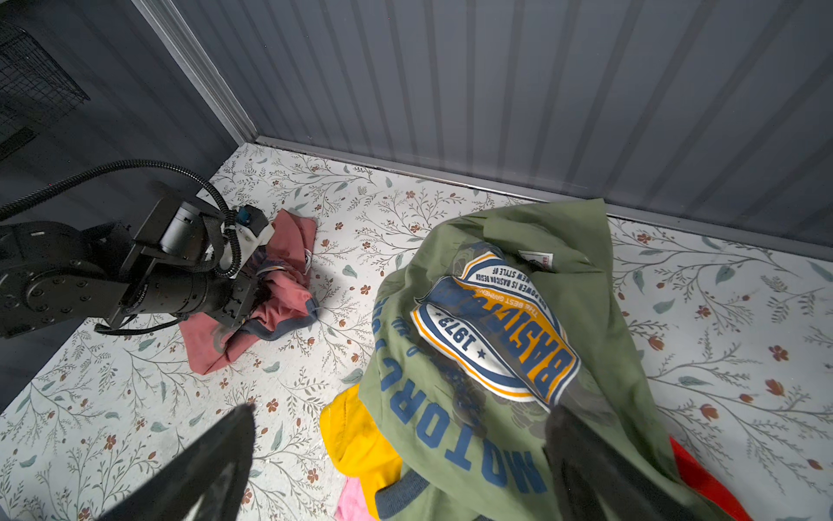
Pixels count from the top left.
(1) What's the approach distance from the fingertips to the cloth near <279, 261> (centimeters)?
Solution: around 34.6 centimeters
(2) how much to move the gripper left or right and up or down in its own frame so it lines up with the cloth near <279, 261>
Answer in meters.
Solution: left 0.187 meters and down 0.129 meters
